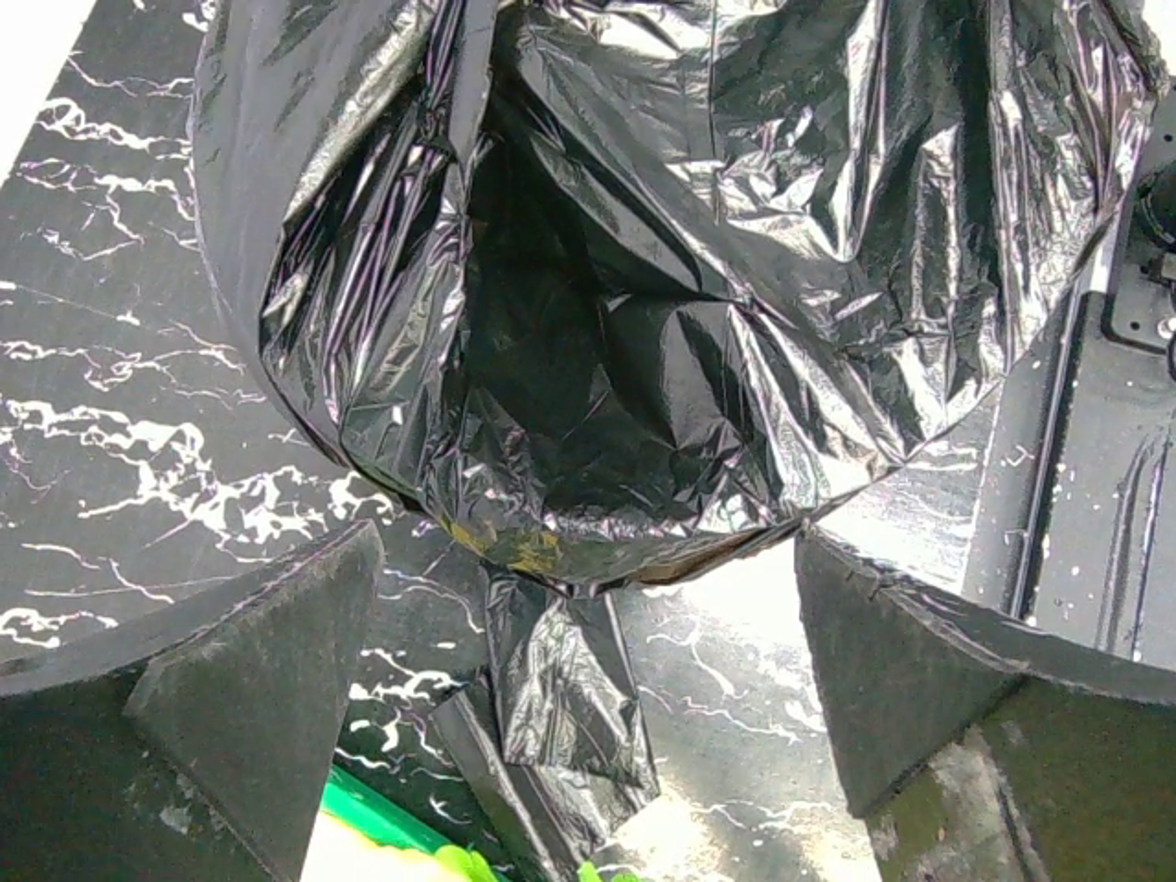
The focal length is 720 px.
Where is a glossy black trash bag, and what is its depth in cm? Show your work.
Position in the image: (621, 280)
Edge pixels: (219, 296), (1062, 296)
Size in pixels = 1062 - 219 = 843 px
Real size ≈ 22.0 cm
Distance = focal length × real size / size in pixels = 720 × 22.0 / 843 = 18.8 cm
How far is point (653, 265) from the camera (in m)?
0.185
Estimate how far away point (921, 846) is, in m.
0.093
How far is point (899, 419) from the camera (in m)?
0.176
